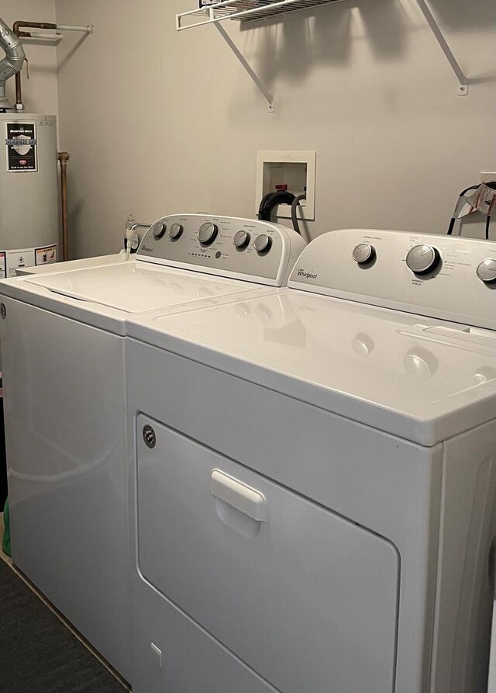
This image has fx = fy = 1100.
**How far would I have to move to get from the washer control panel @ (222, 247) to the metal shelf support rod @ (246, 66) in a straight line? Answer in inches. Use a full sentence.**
Taking depth into account, the washer control panel @ (222, 247) and the metal shelf support rod @ (246, 66) are 24.9in apart.

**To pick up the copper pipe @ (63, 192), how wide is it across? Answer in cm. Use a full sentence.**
A gripper closing on the copper pipe @ (63, 192) needs an opening of about 1.9cm.

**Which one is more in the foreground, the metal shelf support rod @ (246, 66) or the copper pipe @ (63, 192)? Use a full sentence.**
Between the metal shelf support rod @ (246, 66) and the copper pipe @ (63, 192), the lens is nearest to the metal shelf support rod.

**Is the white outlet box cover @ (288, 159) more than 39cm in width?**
No.

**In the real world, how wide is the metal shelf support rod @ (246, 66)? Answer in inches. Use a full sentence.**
To grasp the metal shelf support rod @ (246, 66), the gripper must open about 0.7in.

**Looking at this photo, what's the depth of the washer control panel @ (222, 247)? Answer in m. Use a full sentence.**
Along the camera's viewing axis, the washer control panel @ (222, 247) is 3.338m out.

